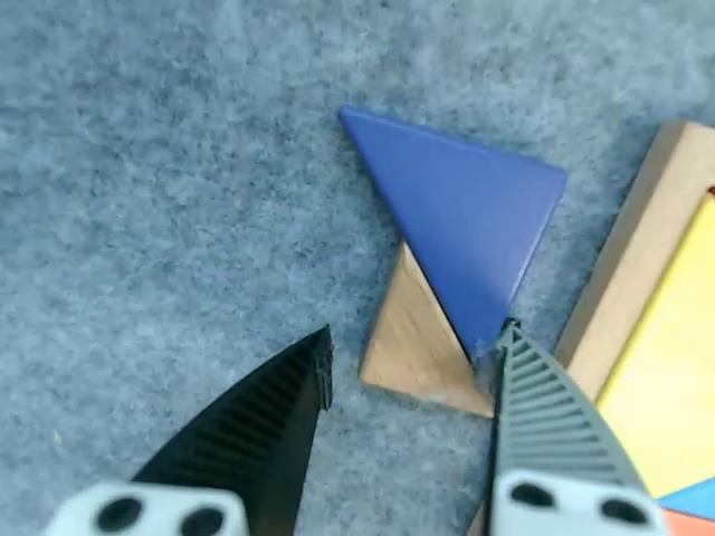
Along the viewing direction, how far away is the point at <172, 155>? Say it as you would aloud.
eleven centimetres
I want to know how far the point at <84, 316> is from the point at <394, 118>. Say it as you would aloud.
nine centimetres
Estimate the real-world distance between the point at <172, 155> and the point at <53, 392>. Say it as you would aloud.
seven centimetres
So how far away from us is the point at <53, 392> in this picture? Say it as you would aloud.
thirteen centimetres
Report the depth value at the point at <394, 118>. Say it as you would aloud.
ten centimetres
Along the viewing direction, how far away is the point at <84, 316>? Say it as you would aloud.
twelve centimetres
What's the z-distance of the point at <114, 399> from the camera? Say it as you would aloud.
thirteen centimetres
